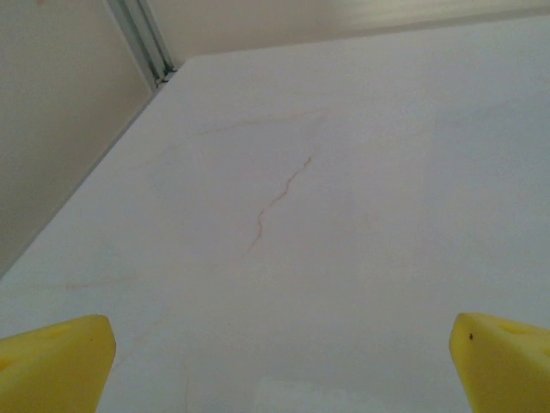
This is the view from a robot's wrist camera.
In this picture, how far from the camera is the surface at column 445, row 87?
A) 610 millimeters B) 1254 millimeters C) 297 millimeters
C
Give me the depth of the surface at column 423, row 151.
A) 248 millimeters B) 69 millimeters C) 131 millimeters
A
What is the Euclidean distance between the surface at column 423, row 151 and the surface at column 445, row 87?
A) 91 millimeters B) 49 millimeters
A
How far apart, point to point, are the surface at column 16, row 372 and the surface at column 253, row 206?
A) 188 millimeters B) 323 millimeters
A
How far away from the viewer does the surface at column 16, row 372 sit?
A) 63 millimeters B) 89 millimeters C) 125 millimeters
A
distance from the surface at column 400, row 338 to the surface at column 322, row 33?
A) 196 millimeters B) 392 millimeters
B
